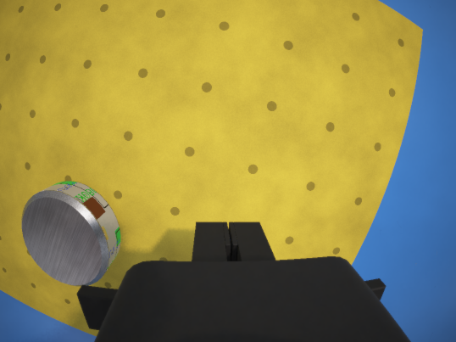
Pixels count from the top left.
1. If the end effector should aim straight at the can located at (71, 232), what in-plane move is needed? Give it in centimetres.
11.0 to the left, 1.7 down
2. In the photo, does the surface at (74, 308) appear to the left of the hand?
Yes.
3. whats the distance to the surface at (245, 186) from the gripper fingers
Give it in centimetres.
6.2
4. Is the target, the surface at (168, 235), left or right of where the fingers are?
left
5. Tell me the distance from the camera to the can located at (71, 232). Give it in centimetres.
16.7
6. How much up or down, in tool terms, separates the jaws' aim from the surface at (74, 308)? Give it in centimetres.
13.3 down
